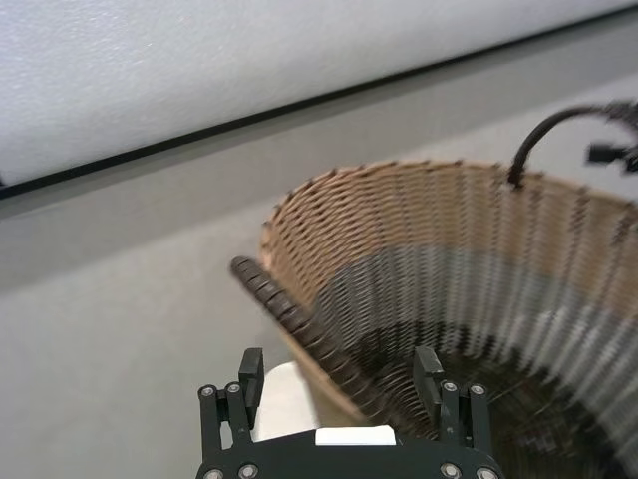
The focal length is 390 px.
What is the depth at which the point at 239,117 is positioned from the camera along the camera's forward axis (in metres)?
0.489

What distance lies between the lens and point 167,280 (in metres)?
0.564

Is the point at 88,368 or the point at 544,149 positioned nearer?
the point at 88,368

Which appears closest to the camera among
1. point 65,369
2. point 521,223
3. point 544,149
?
point 521,223

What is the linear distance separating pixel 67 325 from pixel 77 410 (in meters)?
0.151

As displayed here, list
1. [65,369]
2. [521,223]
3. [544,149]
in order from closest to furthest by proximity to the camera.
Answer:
[521,223] < [65,369] < [544,149]

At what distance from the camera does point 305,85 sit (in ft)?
1.658

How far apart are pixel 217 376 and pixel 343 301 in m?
0.295

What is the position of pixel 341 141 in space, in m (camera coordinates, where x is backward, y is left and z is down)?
(-0.583, -0.040, -0.152)

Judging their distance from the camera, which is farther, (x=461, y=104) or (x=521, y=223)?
(x=461, y=104)

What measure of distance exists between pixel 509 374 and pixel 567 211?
21.8 cm

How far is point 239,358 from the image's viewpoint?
2.207 feet

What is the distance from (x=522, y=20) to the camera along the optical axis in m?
0.593

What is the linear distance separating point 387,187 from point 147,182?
0.305 meters

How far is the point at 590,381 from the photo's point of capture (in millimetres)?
423

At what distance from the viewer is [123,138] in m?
0.447

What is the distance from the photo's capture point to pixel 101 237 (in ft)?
1.650

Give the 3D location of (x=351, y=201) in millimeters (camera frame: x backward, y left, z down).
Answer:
(-487, -46, -53)

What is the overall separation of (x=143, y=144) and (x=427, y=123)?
42.7 centimetres

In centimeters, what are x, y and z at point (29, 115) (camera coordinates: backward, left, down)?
(-40.4, 29.7, -13.4)

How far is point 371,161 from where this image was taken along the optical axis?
2.027 feet

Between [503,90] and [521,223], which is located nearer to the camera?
[521,223]

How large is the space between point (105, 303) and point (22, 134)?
0.786 ft
